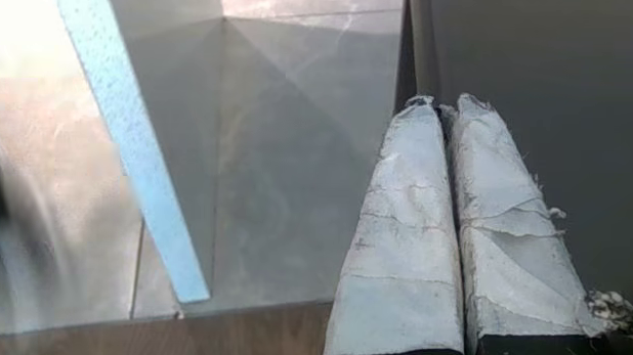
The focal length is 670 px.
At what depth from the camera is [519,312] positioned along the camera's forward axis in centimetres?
8.6

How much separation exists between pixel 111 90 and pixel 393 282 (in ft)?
1.812

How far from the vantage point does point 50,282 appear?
36.70 inches

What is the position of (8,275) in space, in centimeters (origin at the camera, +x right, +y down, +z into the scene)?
(-41.2, 13.2, 94.3)

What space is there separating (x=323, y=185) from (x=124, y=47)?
486mm

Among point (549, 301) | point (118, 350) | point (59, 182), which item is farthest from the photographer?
point (59, 182)

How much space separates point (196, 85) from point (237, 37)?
0.349m

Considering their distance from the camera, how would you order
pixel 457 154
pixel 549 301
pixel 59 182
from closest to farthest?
pixel 549 301 < pixel 457 154 < pixel 59 182

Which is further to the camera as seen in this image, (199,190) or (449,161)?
(199,190)

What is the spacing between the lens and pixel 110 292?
91.7 centimetres

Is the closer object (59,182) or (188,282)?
(188,282)

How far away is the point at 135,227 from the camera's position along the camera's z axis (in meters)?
0.985

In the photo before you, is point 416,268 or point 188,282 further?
point 188,282

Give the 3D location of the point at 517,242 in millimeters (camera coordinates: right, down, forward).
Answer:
(30, 10, 97)

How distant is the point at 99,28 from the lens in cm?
55.3

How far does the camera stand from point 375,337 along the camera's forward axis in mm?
86

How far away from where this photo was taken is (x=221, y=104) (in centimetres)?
113.8

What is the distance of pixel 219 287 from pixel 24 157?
0.412m

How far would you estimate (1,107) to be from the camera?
116.1 cm

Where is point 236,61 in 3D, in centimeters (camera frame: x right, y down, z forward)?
(-14.0, -20.9, 120.7)

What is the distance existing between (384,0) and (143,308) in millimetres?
761

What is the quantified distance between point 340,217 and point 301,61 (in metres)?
0.357

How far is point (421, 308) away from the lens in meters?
0.089
